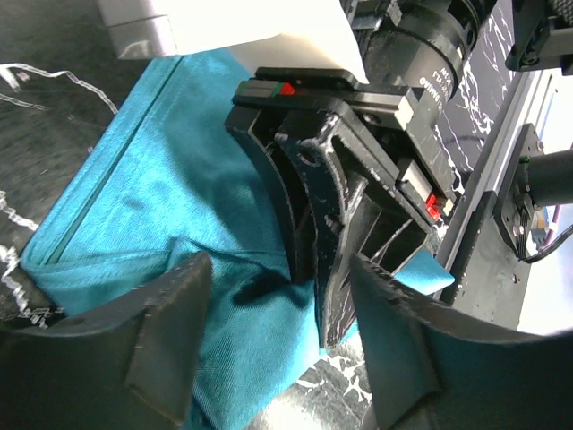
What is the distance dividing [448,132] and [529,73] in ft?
1.03

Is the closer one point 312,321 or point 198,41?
point 198,41

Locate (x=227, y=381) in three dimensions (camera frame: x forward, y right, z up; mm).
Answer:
(148, -26, -69)

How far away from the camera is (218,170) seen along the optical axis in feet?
0.58

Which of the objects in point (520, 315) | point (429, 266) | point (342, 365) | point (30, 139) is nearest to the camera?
point (30, 139)

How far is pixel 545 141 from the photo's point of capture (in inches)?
21.07

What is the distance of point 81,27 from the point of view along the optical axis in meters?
0.14

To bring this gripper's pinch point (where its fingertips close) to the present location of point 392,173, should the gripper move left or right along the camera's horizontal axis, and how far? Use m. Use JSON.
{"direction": "right", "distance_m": 0.042}

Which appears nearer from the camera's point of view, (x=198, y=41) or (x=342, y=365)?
(x=198, y=41)

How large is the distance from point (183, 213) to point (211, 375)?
2.85 inches

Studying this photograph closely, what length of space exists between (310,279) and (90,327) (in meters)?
0.12

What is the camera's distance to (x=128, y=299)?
92 mm

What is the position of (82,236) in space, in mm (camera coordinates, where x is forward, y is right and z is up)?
(136, -81, -7)

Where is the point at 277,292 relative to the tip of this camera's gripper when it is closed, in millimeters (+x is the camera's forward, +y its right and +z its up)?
(14, -3, -15)

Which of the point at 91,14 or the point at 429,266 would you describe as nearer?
the point at 91,14

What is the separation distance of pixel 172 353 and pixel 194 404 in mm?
63

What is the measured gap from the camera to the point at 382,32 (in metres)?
0.14

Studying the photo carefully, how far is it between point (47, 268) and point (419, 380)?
0.13 metres

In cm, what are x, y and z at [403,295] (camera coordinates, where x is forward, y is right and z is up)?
(10.0, 3.3, -2.2)

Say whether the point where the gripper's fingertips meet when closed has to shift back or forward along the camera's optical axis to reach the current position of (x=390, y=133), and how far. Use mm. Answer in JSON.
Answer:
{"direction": "back", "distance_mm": 19}

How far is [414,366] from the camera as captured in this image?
80 mm

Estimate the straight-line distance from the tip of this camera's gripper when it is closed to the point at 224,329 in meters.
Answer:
0.04

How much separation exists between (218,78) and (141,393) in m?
0.16

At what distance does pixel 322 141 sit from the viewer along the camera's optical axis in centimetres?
10.7

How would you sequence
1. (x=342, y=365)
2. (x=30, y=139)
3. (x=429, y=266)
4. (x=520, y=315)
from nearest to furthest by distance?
1. (x=30, y=139)
2. (x=342, y=365)
3. (x=429, y=266)
4. (x=520, y=315)

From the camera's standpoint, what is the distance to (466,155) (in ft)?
1.17

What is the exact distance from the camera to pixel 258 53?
0.420 feet
